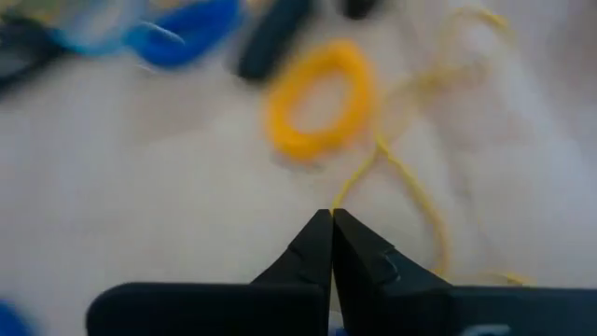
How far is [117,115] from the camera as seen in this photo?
15.7cm

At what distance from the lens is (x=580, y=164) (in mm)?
111

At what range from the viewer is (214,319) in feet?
0.12

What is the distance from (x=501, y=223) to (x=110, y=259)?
15.5 centimetres

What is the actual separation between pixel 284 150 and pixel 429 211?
0.205ft

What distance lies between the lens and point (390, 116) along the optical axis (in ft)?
0.43

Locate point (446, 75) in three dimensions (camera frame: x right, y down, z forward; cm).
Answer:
(6.5, -4.3, 13.4)

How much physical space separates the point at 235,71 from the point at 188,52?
3.0cm

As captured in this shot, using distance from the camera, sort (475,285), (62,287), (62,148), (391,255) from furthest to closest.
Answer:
(62,148), (62,287), (475,285), (391,255)

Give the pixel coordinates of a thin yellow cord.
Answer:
[409, 177]

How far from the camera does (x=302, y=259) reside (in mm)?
68

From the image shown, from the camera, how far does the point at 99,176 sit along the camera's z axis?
0.14 m

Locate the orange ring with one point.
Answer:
(320,110)

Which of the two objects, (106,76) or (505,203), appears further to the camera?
(106,76)

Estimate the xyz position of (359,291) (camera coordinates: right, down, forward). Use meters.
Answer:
(0.014, 0.028, 0.070)

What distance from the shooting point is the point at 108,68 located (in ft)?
0.56

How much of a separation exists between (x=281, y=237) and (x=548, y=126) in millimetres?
114

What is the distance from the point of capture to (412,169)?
4.74 inches

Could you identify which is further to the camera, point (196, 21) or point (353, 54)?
point (196, 21)
